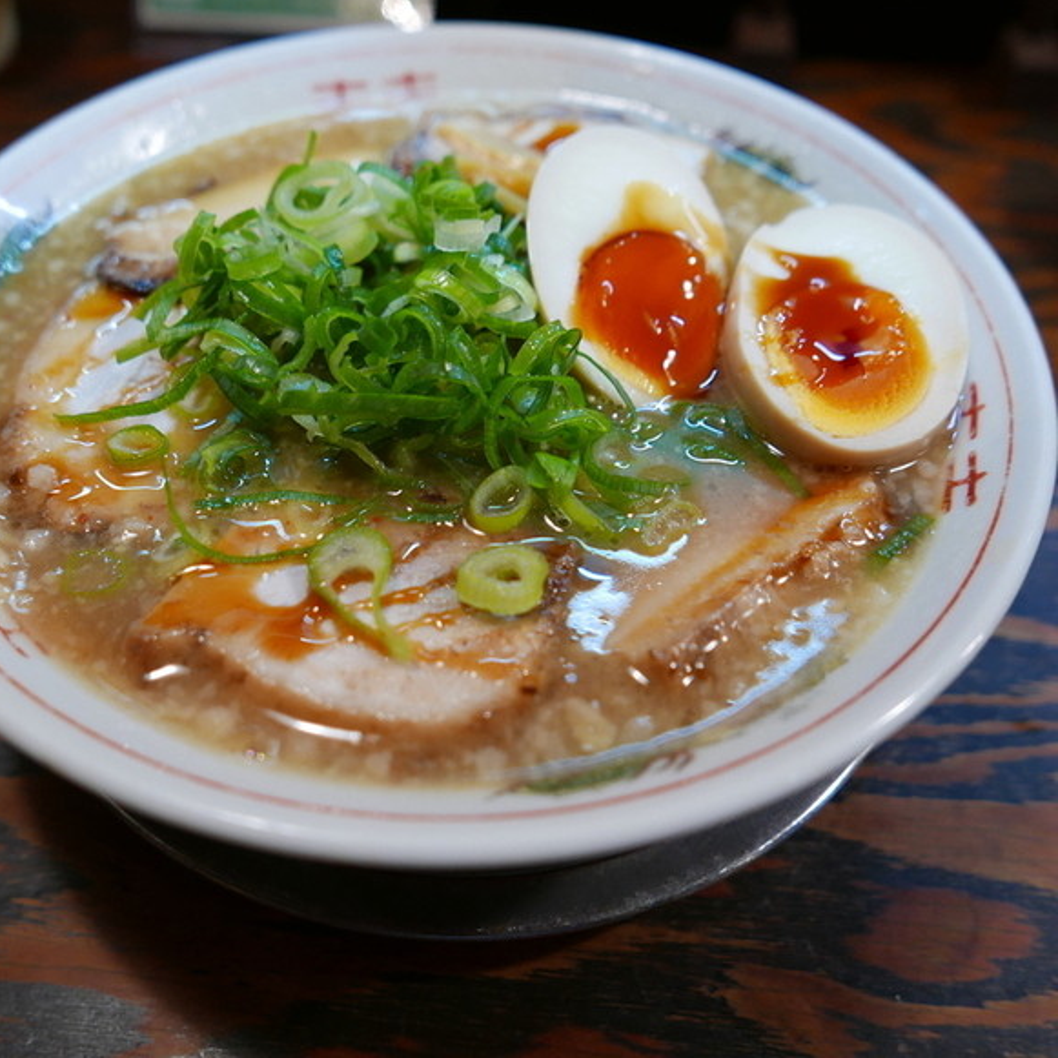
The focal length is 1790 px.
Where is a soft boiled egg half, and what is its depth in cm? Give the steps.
Position in the image: (630, 257)
Opposite edges: (594, 126), (674, 396)
Span in the image = √((674 − 594)² + (396 − 126)²) = 282 px
Physical span ≈ 5.2 cm
Distance = focal length × physical span / span in the image = 1790 × 5.2 / 282 = 33.0 cm
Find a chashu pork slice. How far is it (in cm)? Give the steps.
Position in the image: (352, 660)
Opposite edges: (137, 630), (552, 649)
Span in the image = √((552 − 137)² + (649 − 630)²) = 415 px
Physical span ≈ 6.5 cm
Distance = focal length × physical span / span in the image = 1790 × 6.5 / 415 = 28.0 cm
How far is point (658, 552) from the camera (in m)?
0.298
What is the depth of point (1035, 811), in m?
0.307
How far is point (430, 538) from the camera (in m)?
0.295
